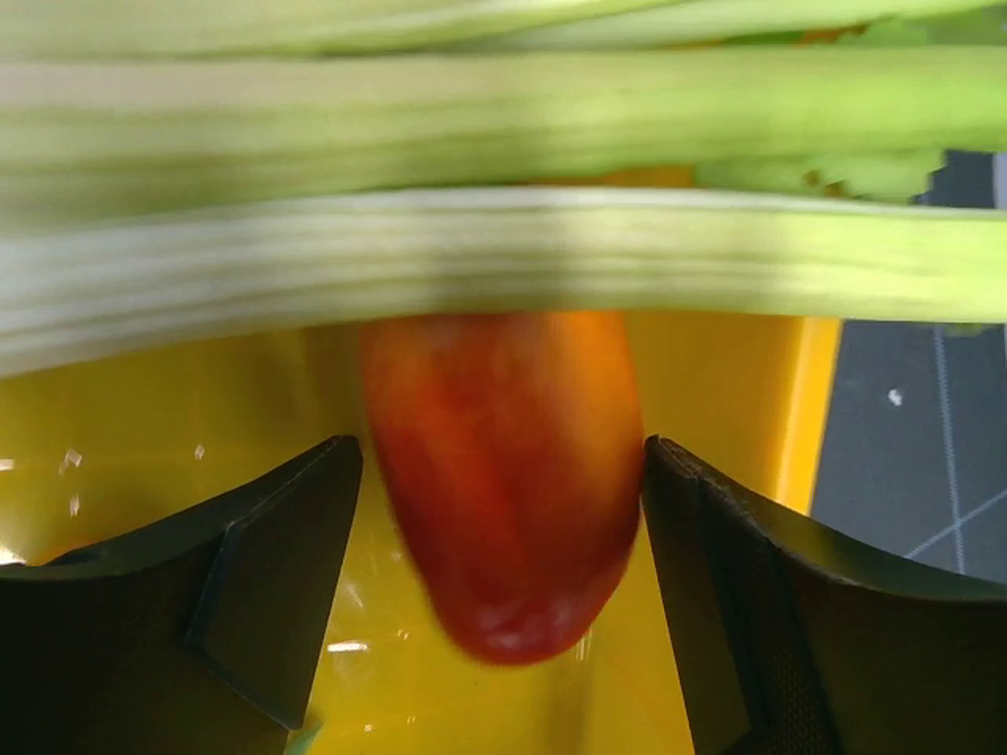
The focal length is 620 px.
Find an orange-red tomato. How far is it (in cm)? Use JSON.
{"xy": [505, 416], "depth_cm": 10.6}
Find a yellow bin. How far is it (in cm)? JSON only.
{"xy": [114, 444], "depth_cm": 13.6}
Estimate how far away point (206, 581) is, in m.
0.074
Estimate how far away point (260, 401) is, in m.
0.145
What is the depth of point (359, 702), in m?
0.172
